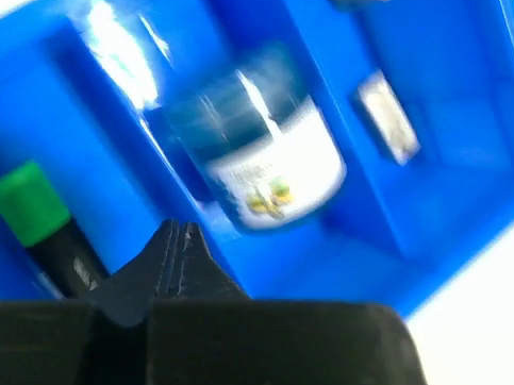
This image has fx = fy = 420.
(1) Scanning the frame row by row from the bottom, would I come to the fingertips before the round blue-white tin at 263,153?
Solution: Yes.
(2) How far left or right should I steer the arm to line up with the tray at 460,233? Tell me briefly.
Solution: Something like 14.2 cm right.
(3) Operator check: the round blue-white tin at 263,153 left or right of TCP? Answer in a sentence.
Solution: I'm going with right.
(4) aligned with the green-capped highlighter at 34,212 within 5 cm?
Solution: No.
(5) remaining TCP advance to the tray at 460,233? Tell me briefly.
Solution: Around 3.5 cm forward.
